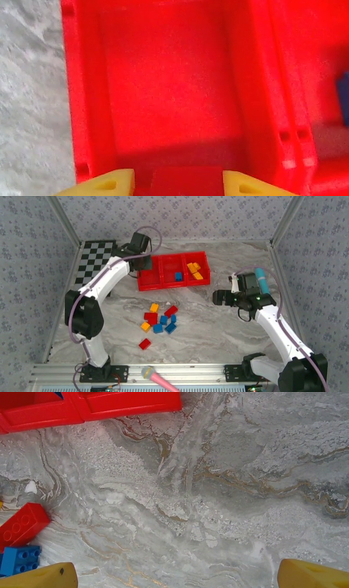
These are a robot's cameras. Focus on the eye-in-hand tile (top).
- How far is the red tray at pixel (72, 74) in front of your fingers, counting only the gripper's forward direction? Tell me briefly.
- 3.9 inches.
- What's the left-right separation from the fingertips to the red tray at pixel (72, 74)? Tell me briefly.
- Looks like 2.3 inches to the left.
